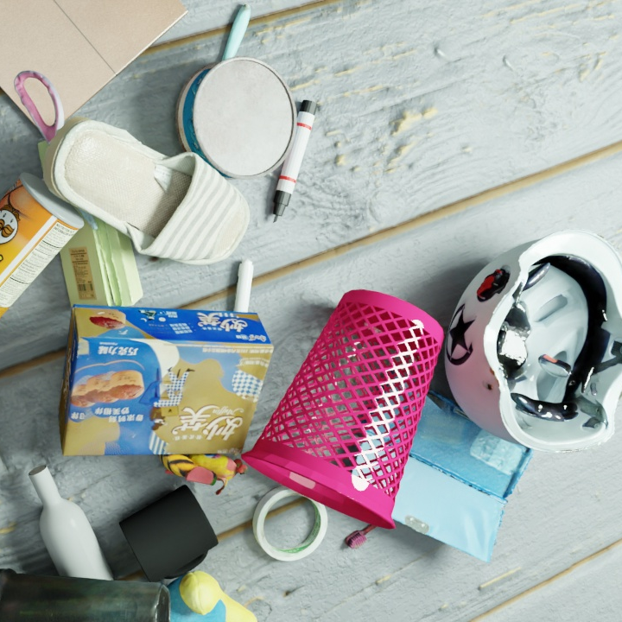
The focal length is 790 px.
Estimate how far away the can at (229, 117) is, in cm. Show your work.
Opposite edges: (237, 56), (237, 178)
Physical size ≈ 13.4 cm
Apparent size = 178 - 56 = 122 px
Distance = focal length * physical size / apparent size = 790 * 13.4 / 122 = 86.8 cm
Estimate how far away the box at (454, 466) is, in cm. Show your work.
Opposite edges: (449, 398), (398, 524)
Physical size ≈ 17.4 cm
Apparent size = sqrt((449 - 398)^2 + (524 - 398)^2) = 136 px
Distance = focal length * physical size / apparent size = 790 * 17.4 / 136 = 101.1 cm
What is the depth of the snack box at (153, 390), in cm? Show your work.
Opposite edges: (63, 379), (264, 379)
Physical size ≈ 21.6 cm
Apparent size = 264 - 63 = 201 px
Distance = focal length * physical size / apparent size = 790 * 21.6 / 201 = 84.9 cm
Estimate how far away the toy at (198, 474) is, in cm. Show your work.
Opposite edges: (164, 467), (246, 467)
Physical size ≈ 9.3 cm
Apparent size = 246 - 164 = 82 px
Distance = focal length * physical size / apparent size = 790 * 9.3 / 82 = 89.6 cm
